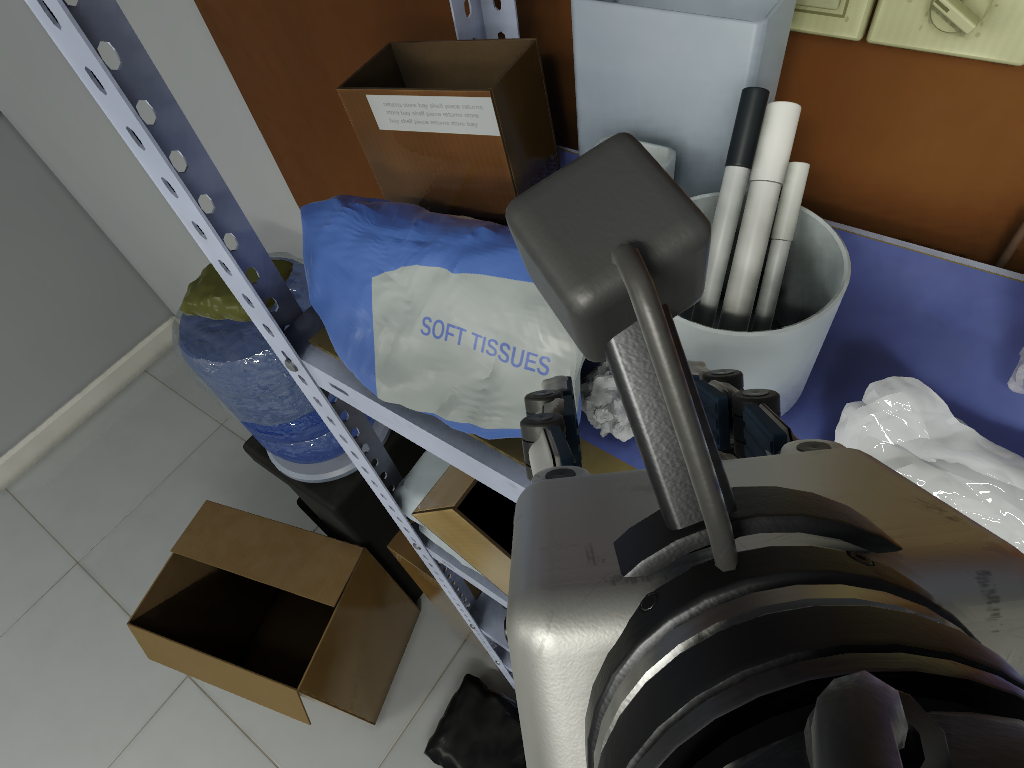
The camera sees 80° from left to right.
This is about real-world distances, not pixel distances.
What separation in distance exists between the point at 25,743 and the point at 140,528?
24.36 inches

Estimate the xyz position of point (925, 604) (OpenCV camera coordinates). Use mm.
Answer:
(58, 31, 87)

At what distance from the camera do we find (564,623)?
9.7 cm

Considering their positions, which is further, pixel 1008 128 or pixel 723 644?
pixel 1008 128

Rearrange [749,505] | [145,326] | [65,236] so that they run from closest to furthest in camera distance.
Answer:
1. [749,505]
2. [65,236]
3. [145,326]

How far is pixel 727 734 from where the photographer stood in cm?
7.4

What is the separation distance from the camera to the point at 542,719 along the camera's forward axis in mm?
100

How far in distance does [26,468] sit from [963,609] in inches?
110.59

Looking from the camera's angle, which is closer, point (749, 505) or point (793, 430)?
point (749, 505)

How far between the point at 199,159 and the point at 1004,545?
0.40m

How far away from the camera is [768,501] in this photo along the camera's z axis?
103 mm

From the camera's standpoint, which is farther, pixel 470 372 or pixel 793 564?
pixel 470 372

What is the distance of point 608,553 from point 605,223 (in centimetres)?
5.7

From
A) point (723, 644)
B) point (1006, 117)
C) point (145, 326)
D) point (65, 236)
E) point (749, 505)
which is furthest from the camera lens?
point (145, 326)

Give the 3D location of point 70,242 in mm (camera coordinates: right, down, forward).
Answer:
(-1474, -472, 2049)

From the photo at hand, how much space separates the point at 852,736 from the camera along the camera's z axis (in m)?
0.04

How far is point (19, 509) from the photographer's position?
212.3cm

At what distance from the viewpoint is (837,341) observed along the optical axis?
1.275ft

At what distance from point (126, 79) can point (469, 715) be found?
4.988 feet

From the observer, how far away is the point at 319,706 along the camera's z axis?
63.82 inches

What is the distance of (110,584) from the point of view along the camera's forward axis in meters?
1.91

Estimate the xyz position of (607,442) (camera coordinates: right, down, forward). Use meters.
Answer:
(0.057, 0.035, 0.368)

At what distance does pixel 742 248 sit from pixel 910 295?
15.0 cm
